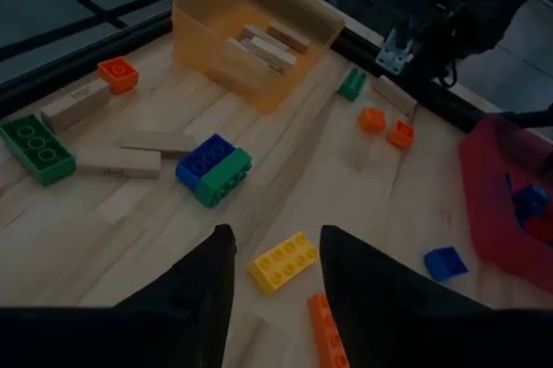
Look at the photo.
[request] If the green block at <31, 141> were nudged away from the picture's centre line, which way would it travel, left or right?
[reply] left
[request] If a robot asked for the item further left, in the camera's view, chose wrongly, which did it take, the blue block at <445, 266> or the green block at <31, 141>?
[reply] the blue block
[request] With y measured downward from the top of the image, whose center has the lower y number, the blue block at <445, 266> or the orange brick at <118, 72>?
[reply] the orange brick
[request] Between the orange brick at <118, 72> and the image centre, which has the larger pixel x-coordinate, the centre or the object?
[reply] the centre
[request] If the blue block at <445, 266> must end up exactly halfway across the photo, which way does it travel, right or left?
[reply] left
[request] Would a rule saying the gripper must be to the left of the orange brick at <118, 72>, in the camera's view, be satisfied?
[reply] no
